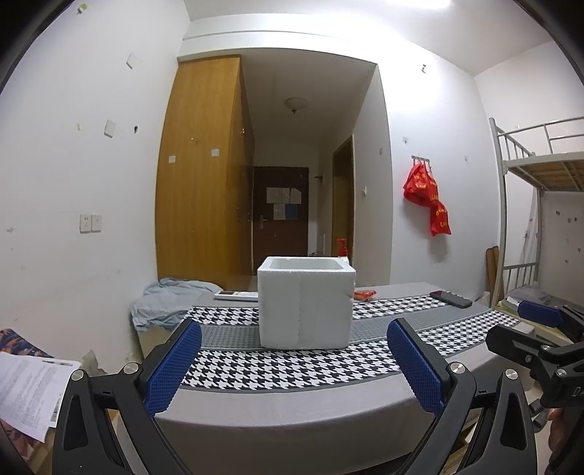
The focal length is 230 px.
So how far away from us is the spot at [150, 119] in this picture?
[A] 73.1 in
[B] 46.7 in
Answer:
B
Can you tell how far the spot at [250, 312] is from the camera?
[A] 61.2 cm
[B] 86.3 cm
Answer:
A
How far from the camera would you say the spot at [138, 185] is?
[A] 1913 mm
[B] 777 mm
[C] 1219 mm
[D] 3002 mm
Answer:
C
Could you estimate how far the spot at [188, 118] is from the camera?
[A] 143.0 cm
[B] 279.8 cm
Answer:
A
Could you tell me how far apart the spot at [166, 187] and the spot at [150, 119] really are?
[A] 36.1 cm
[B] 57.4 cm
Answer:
B
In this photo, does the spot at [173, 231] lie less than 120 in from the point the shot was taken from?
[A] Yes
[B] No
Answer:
A
